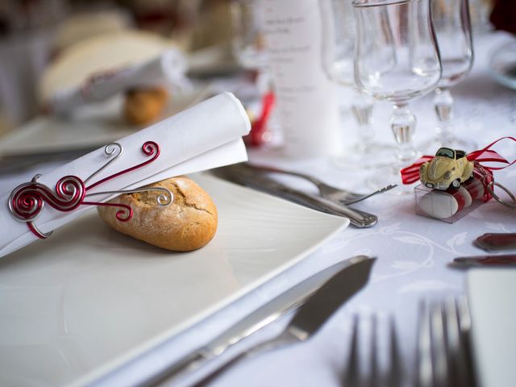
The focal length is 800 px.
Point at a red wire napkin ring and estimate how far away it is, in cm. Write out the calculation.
Pixel: (78, 191)
Edge pixels: (9, 209), (157, 157)
Apparent size = sqrt((157 - 9)^2 + (209 - 157)^2) = 157 px
True size ≈ 9.4 cm
Depth = focal length * true size / apparent size = 800 * 9.4 / 157 = 47.9 cm
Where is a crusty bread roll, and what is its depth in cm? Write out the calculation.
Pixel: (169, 218)
Edge pixels: (99, 214), (217, 218)
Apparent size = sqrt((217 - 99)^2 + (218 - 214)^2) = 118 px
True size ≈ 7.0 cm
Depth = focal length * true size / apparent size = 800 * 7.0 / 118 = 47.5 cm
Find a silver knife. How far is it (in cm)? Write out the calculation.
Pixel: (291, 193)
Edge pixels: (212, 169), (375, 222)
Apparent size = sqrt((375 - 212)^2 + (222 - 169)^2) = 171 px
True size ≈ 11.9 cm
Depth = focal length * true size / apparent size = 800 * 11.9 / 171 = 55.7 cm
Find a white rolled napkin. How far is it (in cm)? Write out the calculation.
Pixel: (125, 81)
Edge pixels: (49, 103), (186, 63)
Apparent size = sqrt((186 - 49)^2 + (103 - 63)^2) = 143 px
True size ≈ 14.2 cm
Depth = focal length * true size / apparent size = 800 * 14.2 / 143 = 79.4 cm
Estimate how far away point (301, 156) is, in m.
0.625
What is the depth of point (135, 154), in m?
0.486
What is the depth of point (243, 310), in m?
0.429
